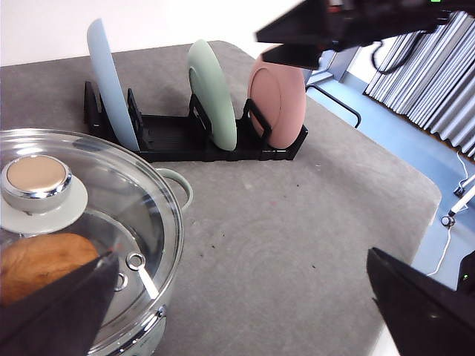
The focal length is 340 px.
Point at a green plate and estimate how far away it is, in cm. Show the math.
Location: (208, 84)
Edges: (194, 44), (231, 150)
Size in pixels = √((231 - 194)² + (150 - 44)²) = 112 px
Physical size ≈ 19.2 cm
Depth = focal length × physical size / size in pixels = 340 × 19.2 / 112 = 58.3 cm
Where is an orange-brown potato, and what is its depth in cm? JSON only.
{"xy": [35, 261], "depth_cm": 30.1}
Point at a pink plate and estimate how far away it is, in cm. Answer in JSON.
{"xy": [276, 88], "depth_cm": 61.3}
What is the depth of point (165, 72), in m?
0.843
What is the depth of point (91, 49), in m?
0.442
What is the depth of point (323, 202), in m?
0.670
